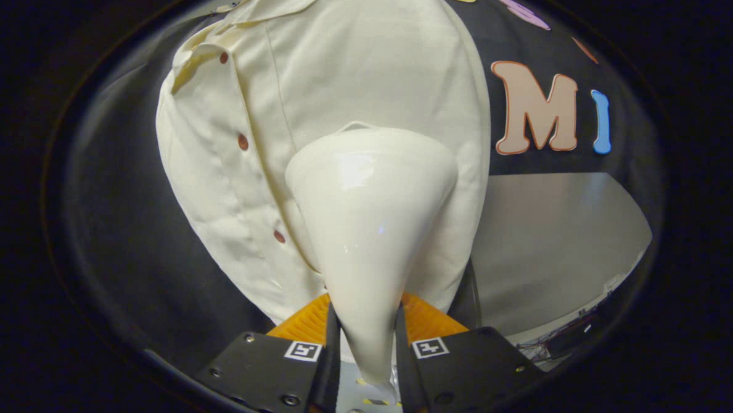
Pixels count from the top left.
Can you estimate how far the surface at (298,326) is from the surface at (433,319) (cm)? Answer: around 7.5cm
Compared to the surface at (317,325), how much farther from the lens is the surface at (526,178) (cm)? Answer: around 16.8cm
What distance separates the surface at (298,326) from the camera (cm)? Answer: around 8.4cm
What's the 3D distance the surface at (317,325) to the surface at (494,169) (cm)? Answer: around 50.4cm
Need depth of the surface at (312,315) from the camera. Use cm. Answer: around 10.0cm
Tell me the distance from the viewpoint to the surface at (433,319). Use cm. Answer: around 9.0cm
